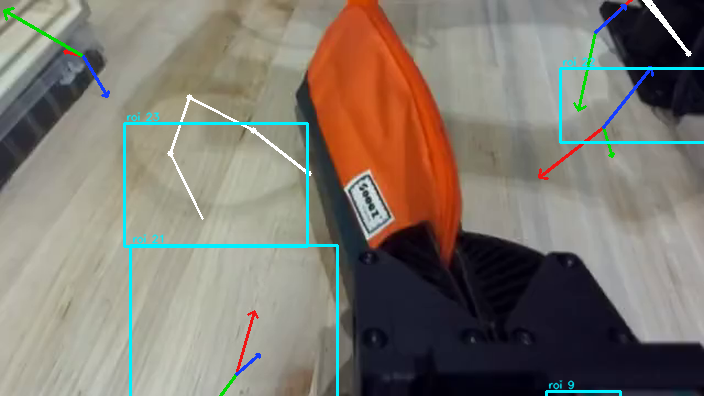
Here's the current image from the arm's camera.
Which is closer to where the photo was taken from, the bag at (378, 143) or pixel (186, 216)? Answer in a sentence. In this photo, of the bag at (378, 143) and pixel (186, 216), the one closer to the camera is the bag at (378, 143).
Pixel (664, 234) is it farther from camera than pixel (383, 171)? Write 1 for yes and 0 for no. 1
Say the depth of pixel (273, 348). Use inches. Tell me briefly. Pixel (273, 348) has a depth from the camera of 9.2 inches.
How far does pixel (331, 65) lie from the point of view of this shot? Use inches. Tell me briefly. Measured from the camera, pixel (331, 65) is 9.8 inches away.
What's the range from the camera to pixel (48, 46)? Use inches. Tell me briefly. Pixel (48, 46) is at a depth of 11.5 inches.
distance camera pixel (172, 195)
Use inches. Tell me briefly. From the lens, pixel (172, 195) is about 11.2 inches away.
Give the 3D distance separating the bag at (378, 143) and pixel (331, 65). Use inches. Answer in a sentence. Measured in 3D, the distance from the bag at (378, 143) to pixel (331, 65) is 2.8 inches.
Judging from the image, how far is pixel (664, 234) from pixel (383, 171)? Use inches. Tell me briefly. The distance from pixel (664, 234) to pixel (383, 171) is 10.4 inches.
